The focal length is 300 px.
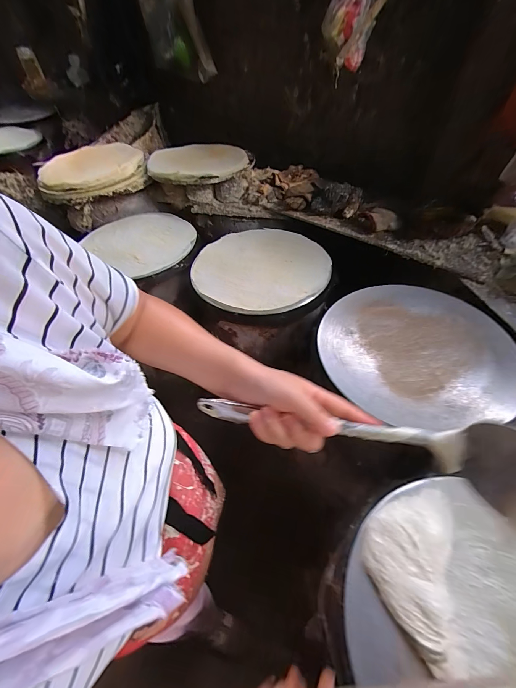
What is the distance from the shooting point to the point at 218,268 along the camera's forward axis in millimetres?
802

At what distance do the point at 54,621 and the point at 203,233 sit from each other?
122.6cm

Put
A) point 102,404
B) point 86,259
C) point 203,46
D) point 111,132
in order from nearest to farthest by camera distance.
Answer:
point 102,404, point 86,259, point 203,46, point 111,132

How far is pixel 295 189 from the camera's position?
1.055 metres

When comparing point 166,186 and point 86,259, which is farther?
point 166,186

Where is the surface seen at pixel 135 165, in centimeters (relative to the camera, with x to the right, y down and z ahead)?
(-45.9, -66.9, 111.7)

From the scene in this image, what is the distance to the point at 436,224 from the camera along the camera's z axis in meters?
0.759

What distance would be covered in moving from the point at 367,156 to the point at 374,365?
43.01 inches

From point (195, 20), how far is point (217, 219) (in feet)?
2.839

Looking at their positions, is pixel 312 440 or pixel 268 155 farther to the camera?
pixel 268 155

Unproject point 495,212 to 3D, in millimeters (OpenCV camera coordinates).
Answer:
(628, -348, 788)

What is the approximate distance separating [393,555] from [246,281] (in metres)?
0.616

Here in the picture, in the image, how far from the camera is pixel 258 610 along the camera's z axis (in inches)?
37.83

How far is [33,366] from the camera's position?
0.167m

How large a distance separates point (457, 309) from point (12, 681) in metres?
0.784

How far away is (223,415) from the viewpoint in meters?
0.325

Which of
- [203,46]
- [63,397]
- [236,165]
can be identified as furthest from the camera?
[203,46]

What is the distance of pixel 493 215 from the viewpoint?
796 millimetres

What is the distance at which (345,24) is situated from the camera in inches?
29.60

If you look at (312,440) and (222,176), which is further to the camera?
(222,176)

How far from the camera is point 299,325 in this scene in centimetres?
77.4

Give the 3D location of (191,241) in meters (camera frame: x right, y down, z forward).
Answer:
(-0.204, -0.313, 0.911)

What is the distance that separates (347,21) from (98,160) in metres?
0.922
